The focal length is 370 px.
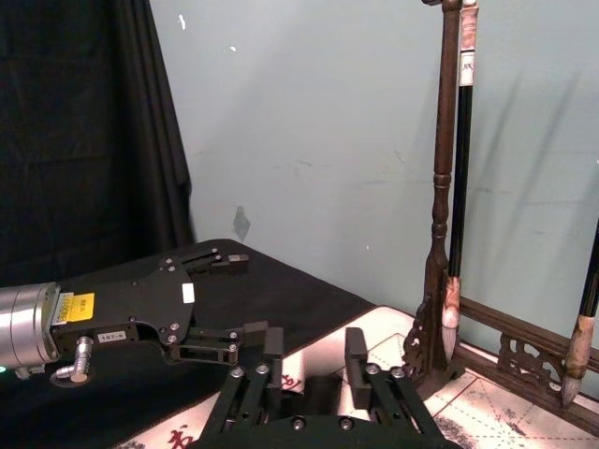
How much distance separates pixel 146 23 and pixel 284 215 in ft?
1.78

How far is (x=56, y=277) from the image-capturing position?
78.1cm

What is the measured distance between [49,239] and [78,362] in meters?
0.64

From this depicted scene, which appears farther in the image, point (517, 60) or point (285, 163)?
point (285, 163)

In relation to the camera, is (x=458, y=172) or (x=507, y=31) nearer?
(x=458, y=172)

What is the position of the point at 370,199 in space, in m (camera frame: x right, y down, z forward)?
(0.093, -0.032, 0.473)

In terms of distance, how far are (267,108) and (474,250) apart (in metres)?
0.38

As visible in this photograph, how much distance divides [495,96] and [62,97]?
30.92 inches

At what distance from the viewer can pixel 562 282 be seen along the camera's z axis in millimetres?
320

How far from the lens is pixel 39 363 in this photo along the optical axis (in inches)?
9.94

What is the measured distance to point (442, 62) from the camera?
25.4 cm

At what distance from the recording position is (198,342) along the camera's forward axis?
10.13 inches

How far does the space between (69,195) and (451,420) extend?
80.3cm

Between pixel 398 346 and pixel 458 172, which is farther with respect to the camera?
pixel 398 346

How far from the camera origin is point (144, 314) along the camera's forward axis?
0.27 m

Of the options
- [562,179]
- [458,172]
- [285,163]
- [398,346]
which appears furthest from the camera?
[285,163]

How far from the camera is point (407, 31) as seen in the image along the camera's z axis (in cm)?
38.5

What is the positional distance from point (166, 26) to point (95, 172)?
35.2 centimetres

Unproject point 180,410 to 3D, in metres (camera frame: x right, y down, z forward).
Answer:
(-0.109, 0.172, 0.339)

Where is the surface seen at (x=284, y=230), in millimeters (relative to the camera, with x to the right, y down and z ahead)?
(-21, 10, 630)

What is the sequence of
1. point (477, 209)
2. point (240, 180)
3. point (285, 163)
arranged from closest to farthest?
point (477, 209), point (285, 163), point (240, 180)

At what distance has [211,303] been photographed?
0.53 metres

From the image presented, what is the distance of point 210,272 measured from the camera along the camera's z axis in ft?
1.06
